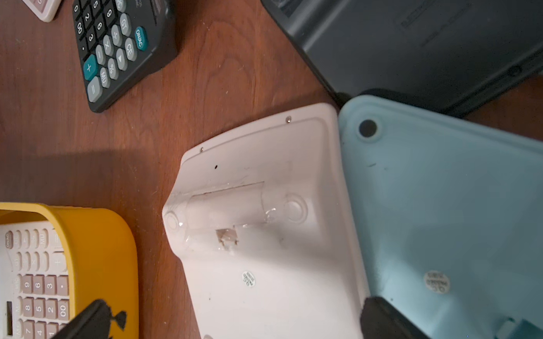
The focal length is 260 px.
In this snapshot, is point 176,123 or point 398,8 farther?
point 176,123

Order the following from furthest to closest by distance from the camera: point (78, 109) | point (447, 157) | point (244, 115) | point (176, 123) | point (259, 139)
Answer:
point (78, 109)
point (176, 123)
point (244, 115)
point (259, 139)
point (447, 157)

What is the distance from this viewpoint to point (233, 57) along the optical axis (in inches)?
7.30

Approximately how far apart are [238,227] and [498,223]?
104 mm

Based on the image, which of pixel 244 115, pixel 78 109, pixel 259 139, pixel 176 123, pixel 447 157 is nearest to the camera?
pixel 447 157

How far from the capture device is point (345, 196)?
0.403 ft

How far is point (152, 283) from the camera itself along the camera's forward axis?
0.210 m

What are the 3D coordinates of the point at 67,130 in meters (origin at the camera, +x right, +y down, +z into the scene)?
(-0.221, -0.039, 0.257)

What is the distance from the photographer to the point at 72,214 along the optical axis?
0.174 metres

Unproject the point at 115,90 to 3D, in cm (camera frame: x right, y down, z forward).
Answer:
(-13.3, -6.3, 20.6)

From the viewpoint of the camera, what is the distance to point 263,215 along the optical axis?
4.97 inches

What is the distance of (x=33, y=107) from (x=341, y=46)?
359 mm

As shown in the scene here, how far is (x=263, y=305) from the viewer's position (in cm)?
14.5

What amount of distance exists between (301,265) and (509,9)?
12.1 centimetres

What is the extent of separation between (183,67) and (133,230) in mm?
139

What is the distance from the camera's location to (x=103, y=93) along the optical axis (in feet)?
0.699

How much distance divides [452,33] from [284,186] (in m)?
0.088

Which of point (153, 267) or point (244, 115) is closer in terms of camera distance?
point (244, 115)

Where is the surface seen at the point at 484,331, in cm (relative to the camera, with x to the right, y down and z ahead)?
(8.0, 5.7, 11.1)

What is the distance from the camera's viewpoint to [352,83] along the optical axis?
13.3 centimetres

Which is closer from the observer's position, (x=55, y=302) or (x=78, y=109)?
(x=55, y=302)

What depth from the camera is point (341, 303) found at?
0.122m

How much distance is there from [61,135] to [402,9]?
12.71 inches
